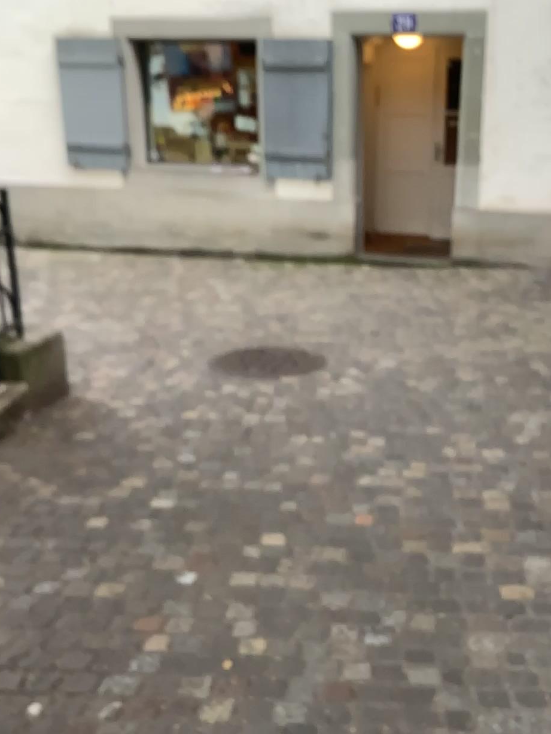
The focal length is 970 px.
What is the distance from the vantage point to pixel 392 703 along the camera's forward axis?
2513 mm

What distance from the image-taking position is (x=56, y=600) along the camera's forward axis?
125 inches

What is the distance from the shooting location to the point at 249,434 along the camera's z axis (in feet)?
15.5

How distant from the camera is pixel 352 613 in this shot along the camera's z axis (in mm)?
2993

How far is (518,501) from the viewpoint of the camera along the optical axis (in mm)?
3764

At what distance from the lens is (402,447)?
4.44m

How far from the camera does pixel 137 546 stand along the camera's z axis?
3.54 meters

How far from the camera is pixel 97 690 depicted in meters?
2.66

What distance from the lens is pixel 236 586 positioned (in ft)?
10.5
